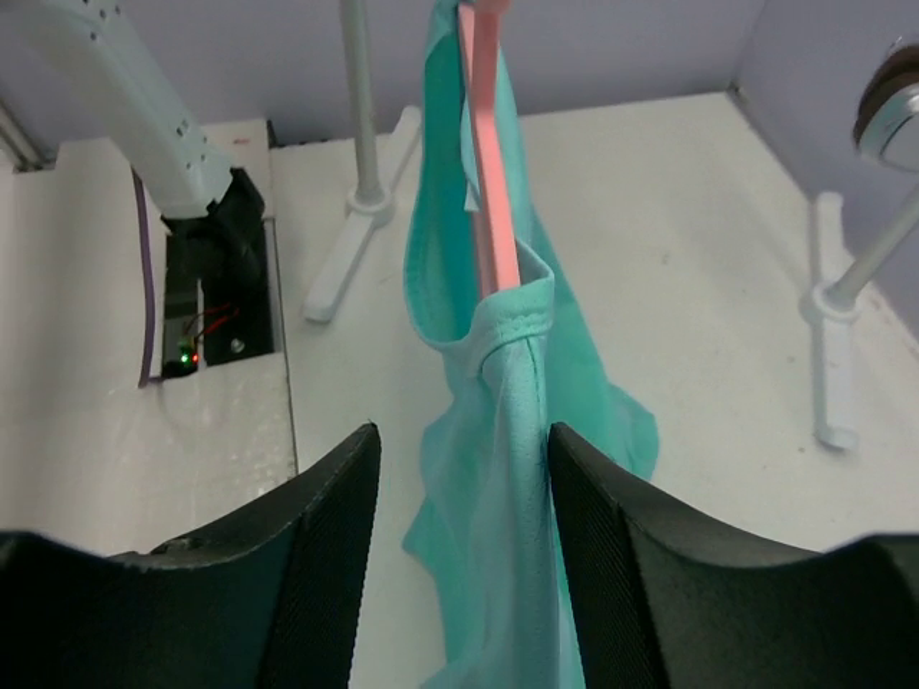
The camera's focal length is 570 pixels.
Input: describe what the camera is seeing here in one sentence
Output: Two black gripper fingers are around a piece of teal cloth that hangs from a pink bar above a white surface, with white stands and part of a white robot arm in the background.
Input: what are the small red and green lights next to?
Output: the base of the white arm on the left
Input: Where's the point seen at x=506, y=431 relative to the claw, left or right? Use a full sentence.
Output: To reach the point seen at x=506, y=431, the hand has to go right.
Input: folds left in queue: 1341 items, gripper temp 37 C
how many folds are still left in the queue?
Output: There are 1341 items left in the fold queue.
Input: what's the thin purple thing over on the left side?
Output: It looks like a purple cable.
